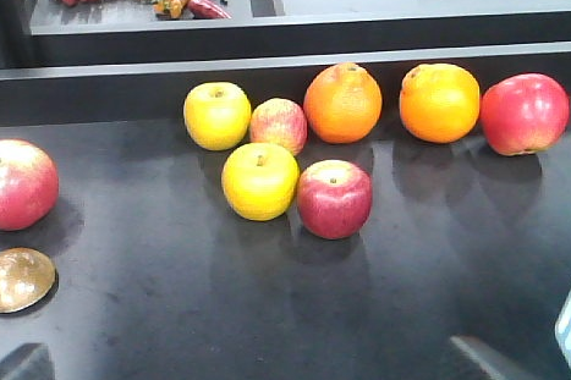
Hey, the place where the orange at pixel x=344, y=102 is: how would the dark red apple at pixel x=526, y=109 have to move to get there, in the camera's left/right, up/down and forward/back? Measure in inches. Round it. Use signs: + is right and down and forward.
(-8, -1, +1)
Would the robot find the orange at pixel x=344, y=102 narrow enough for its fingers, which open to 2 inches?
No.
